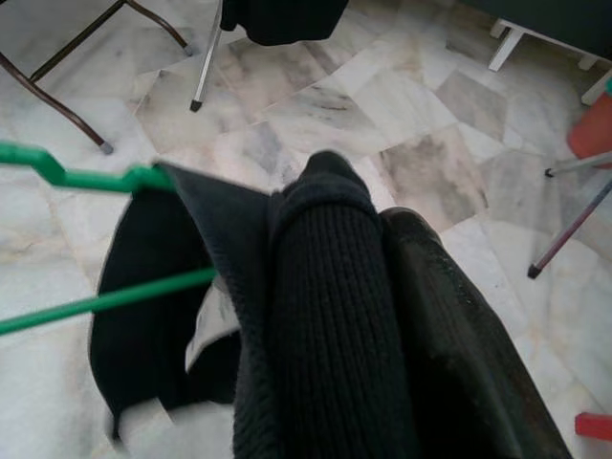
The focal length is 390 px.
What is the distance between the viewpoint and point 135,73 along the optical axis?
1.202 metres

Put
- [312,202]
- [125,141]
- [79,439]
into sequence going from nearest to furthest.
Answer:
[312,202] < [79,439] < [125,141]

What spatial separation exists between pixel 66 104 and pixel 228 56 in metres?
0.521

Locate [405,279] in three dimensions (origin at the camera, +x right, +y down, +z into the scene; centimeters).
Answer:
(1.8, 0.9, 6.9)

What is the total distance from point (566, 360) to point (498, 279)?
0.250m

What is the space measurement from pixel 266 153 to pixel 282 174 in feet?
0.282

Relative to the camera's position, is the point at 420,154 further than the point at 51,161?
Yes

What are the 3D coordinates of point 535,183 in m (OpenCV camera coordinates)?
(0.751, -0.143, 1.272)

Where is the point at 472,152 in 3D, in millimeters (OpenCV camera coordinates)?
(554, -246, 1291)

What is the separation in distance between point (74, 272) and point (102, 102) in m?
0.523

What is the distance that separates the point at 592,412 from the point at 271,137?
43.07 inches

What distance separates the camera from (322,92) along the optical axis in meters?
1.310

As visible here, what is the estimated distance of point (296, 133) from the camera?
1.194 m

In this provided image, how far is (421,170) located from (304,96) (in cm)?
45.1

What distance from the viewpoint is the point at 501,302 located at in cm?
103.1

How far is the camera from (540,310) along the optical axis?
1.042 m

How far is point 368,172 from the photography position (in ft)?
3.825

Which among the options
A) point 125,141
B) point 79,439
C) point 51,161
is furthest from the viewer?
point 125,141

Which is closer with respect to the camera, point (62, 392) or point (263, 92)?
point (62, 392)

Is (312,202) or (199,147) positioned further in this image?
(199,147)

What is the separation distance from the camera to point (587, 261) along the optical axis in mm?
1153

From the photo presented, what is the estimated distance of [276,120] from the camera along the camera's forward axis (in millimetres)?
1207

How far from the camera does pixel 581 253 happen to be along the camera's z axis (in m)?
1.163
